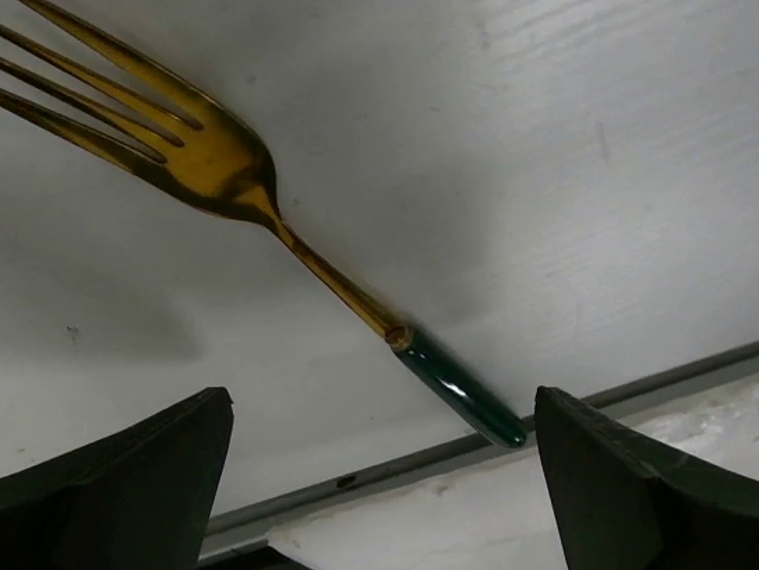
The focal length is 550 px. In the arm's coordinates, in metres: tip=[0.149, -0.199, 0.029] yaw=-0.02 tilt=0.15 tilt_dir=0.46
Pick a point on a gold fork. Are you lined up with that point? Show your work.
Gold fork: pixel (215, 157)
Going straight down, the gripper lands at: (371, 345)
Error right in the picture ≈ -0.029 m
Error up in the picture ≈ 0.066 m
Picture right, in the arm's axes = (cos(yaw), sin(yaw)) = (cos(-0.02), sin(-0.02)) = (1.000, -0.020)
Picture up, in the arm's axes = (-sin(yaw), cos(yaw)) = (0.020, 1.000)
Move = error right * picture right + error up * picture up = -0.029 * (1.000, -0.020) + 0.066 * (0.020, 1.000) = (-0.028, 0.067) m
Goal = tip + move = (0.149, -0.199) + (-0.028, 0.067) = (0.121, -0.132) m
Length of the move = sqrt((-0.028)^2 + 0.067^2) = 0.073 m
Lined up (within 0.02 m)? 0.073 >= 0.02, so no
